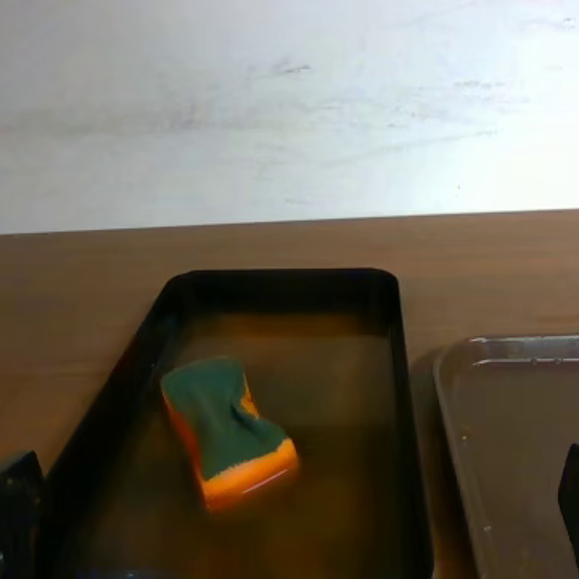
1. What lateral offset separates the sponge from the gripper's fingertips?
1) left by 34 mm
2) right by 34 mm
1
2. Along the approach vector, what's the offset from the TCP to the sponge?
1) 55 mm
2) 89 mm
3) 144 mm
3
